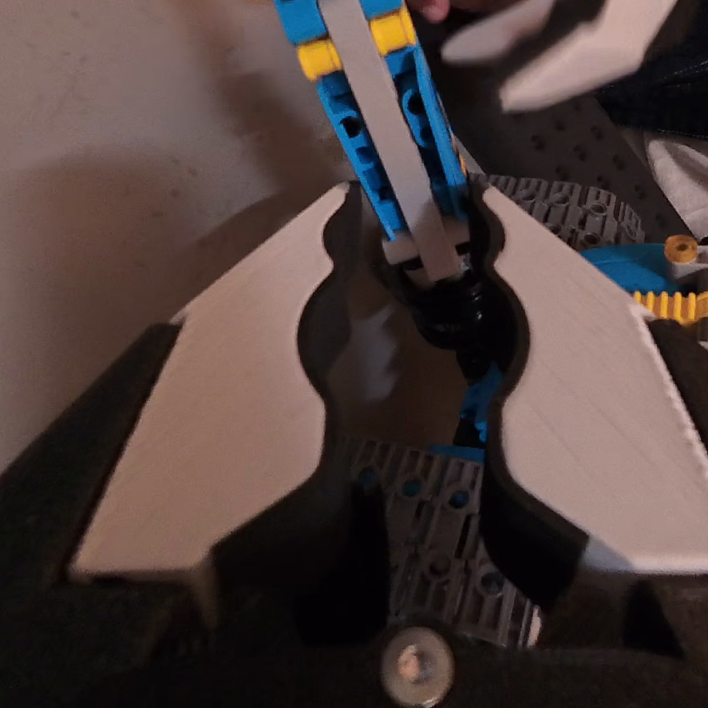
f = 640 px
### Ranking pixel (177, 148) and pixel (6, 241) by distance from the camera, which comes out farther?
pixel (177, 148)

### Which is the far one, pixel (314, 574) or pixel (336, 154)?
pixel (336, 154)

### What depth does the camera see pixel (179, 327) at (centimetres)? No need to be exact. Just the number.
10

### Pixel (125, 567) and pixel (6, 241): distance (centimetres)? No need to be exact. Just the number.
15

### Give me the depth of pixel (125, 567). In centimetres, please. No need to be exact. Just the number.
7

